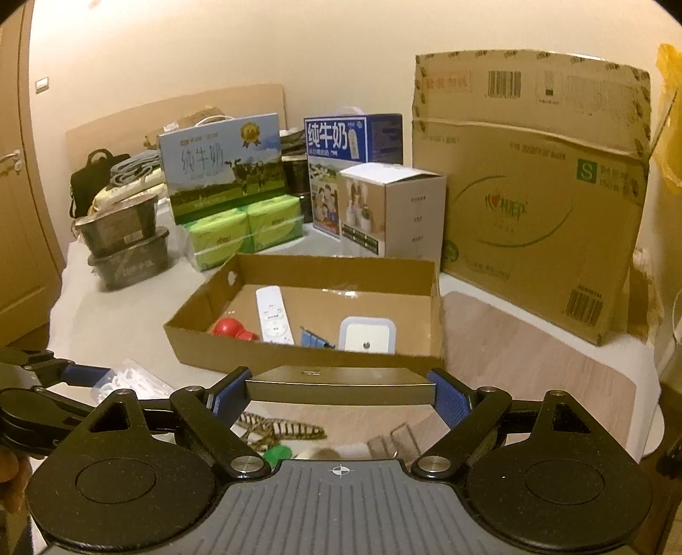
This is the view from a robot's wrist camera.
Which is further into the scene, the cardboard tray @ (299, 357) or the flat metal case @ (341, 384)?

the cardboard tray

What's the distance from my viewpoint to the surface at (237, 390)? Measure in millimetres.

109 mm

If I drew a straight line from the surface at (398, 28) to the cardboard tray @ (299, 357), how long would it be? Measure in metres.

1.342 m

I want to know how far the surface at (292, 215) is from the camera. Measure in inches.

27.3 in

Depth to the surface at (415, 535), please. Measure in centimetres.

3.9 cm

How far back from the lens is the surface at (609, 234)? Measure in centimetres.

29.2 cm

